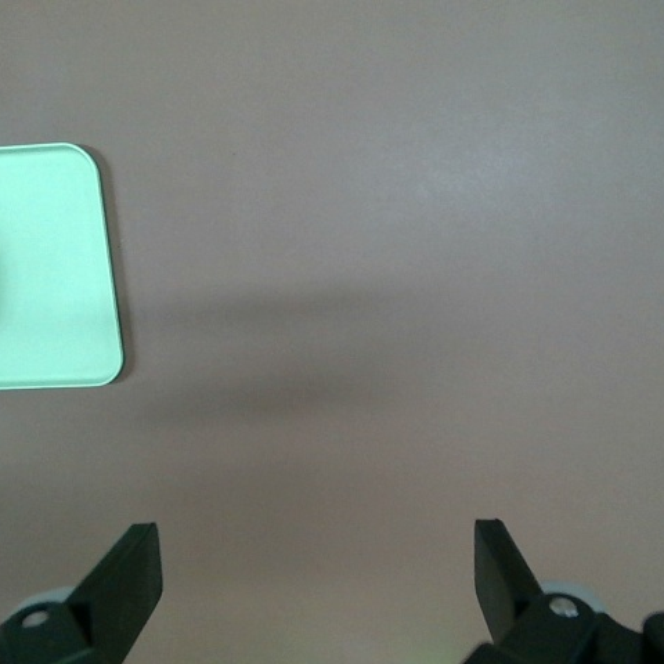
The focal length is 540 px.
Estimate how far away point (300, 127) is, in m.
0.55
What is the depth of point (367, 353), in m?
0.59
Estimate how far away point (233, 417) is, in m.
0.61
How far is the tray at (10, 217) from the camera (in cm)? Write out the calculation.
True size ≈ 26.8 cm
Opposite edges: (7, 147), (15, 387)
Size in pixels = √((15 − 7)² + (387 − 147)²) = 240 px
Depth = focal length × true size / size in pixels = 540 × 26.8 / 240 = 60.3 cm
